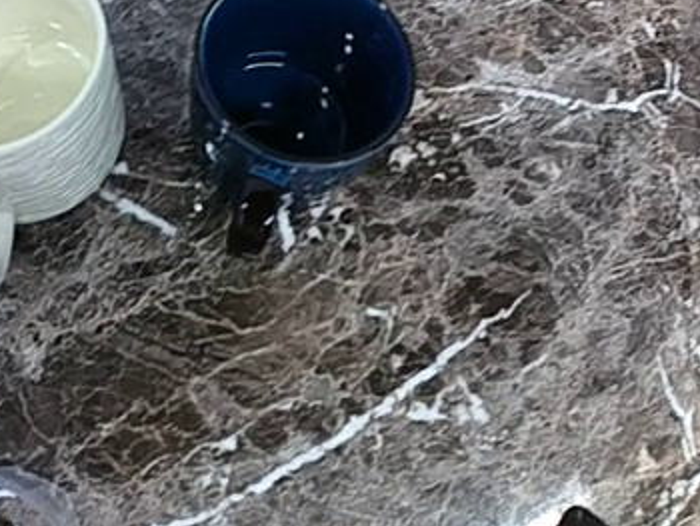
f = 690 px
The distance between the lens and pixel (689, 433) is 37.6 centimeters.
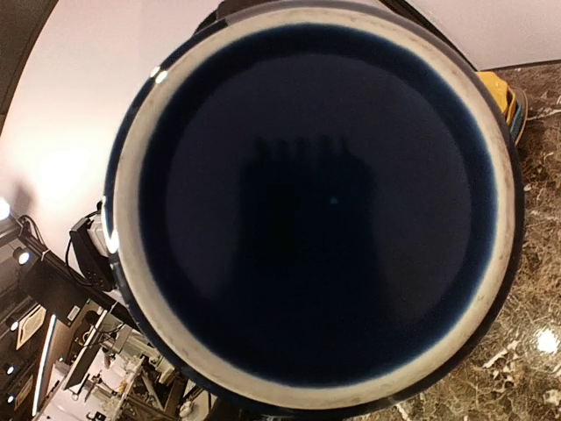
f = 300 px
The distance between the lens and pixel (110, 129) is 59.9 centimeters.
